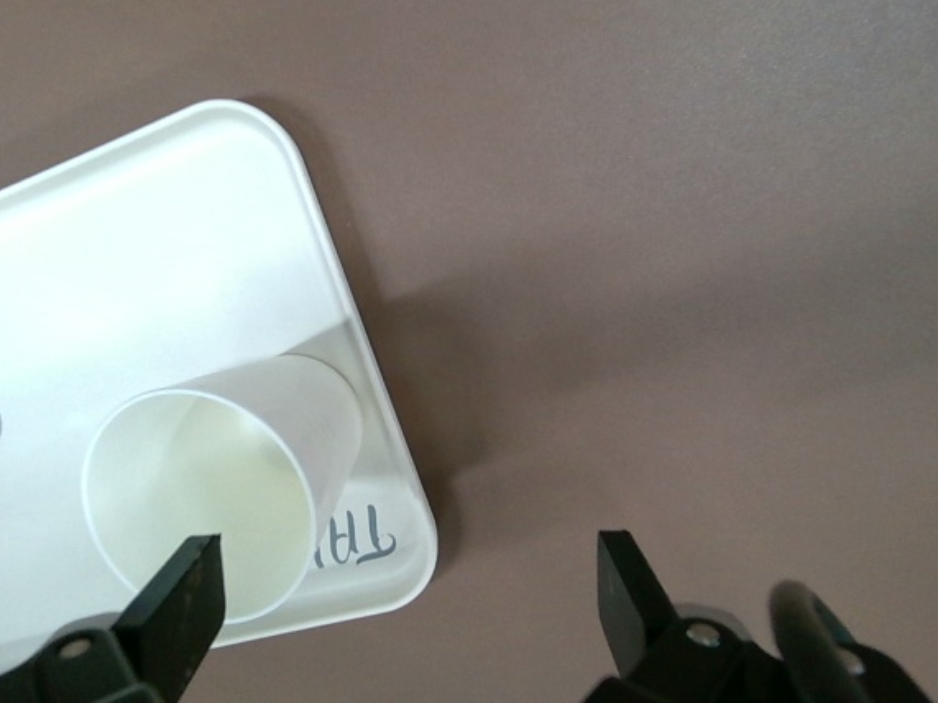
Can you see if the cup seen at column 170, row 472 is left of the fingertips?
yes
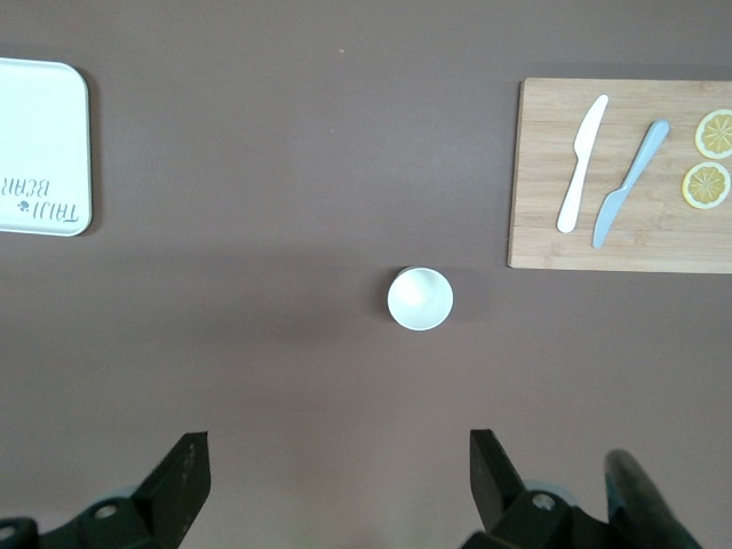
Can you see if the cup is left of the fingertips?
no
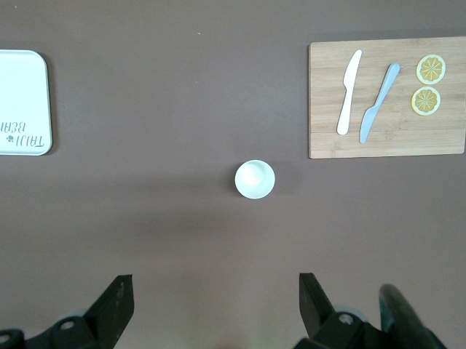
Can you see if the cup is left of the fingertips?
no
